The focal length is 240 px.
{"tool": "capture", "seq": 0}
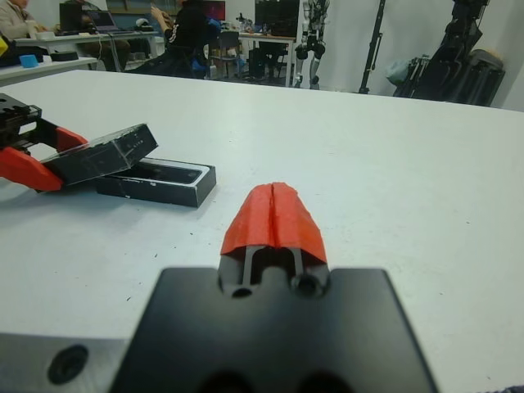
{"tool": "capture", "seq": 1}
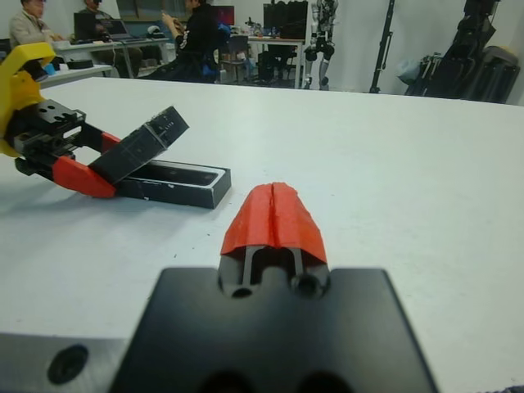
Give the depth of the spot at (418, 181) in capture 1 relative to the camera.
0.278m
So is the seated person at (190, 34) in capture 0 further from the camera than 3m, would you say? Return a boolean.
false
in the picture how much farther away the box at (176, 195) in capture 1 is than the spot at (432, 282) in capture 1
0.060m
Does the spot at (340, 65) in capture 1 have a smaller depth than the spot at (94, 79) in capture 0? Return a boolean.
false
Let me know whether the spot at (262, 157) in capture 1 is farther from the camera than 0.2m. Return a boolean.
true
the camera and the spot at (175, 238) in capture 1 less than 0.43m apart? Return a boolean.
true
